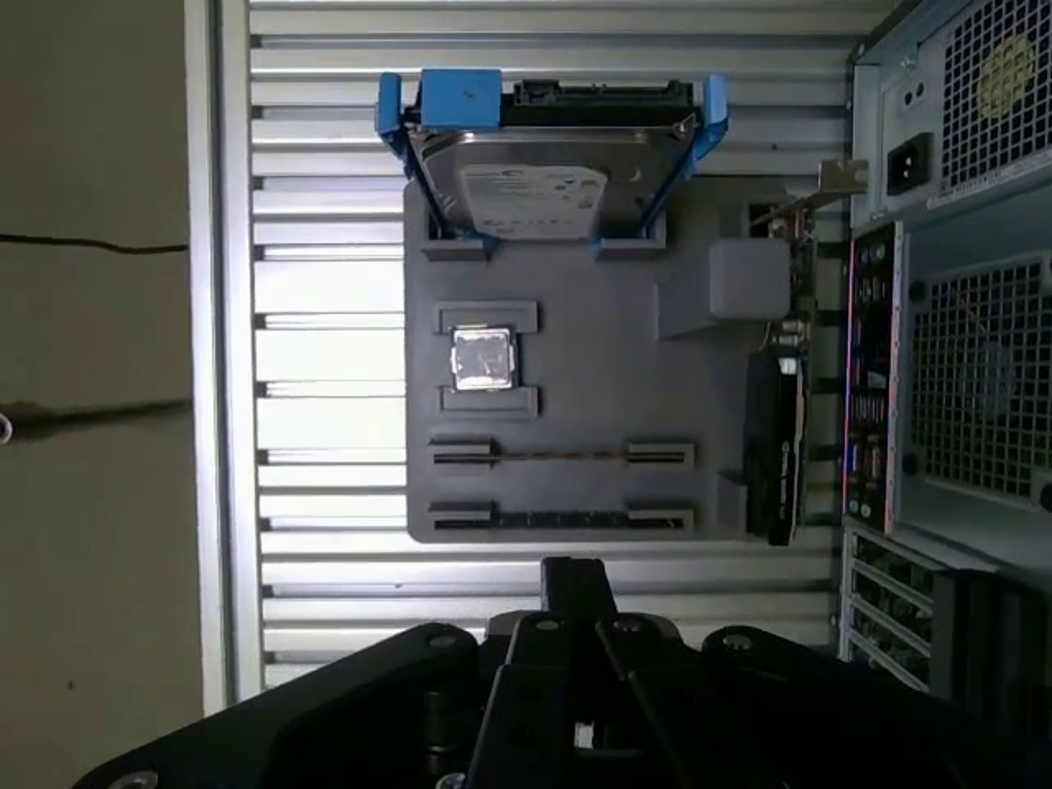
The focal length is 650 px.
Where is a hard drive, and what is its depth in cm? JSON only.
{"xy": [551, 173], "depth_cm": 25.3}
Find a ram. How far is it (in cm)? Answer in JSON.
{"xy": [559, 518], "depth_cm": 37.0}
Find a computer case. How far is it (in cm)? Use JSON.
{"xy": [970, 329], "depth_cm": 26.9}
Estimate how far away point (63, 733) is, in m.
1.193
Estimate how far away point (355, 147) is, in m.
0.369
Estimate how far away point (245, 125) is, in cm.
36.7
